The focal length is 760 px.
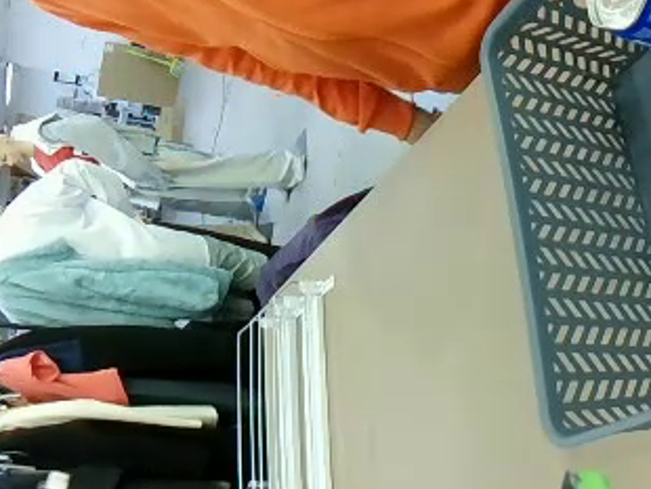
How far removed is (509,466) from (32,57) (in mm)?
5747

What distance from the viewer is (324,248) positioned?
3.981 feet

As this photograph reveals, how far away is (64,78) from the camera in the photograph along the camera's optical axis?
18.585 ft

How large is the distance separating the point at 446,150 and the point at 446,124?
31 mm

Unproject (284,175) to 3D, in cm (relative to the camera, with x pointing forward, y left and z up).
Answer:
(319.7, 17.4, 29.2)

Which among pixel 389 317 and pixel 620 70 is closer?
pixel 620 70

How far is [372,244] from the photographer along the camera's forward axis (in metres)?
1.03

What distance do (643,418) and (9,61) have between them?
6054 millimetres

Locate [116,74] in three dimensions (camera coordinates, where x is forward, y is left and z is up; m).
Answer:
(4.910, 1.415, 1.137)

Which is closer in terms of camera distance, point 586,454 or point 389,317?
point 586,454

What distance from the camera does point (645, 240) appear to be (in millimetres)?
520

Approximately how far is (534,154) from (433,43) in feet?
0.97

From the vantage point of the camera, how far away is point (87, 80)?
569.1 cm

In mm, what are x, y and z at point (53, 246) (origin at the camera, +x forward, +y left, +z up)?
(1948, 728, -6)

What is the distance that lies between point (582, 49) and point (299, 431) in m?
0.84

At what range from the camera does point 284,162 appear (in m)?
3.20

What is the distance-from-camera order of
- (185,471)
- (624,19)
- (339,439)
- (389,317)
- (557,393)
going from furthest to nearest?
(185,471) → (339,439) → (389,317) → (557,393) → (624,19)

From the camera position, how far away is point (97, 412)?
1.73 metres

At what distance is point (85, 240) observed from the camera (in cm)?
198.4

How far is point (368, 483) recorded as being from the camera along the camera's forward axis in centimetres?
95.7

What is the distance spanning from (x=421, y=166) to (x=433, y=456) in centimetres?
34.6

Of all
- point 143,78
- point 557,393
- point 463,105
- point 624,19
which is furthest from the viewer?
point 143,78

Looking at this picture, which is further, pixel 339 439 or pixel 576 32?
pixel 339 439
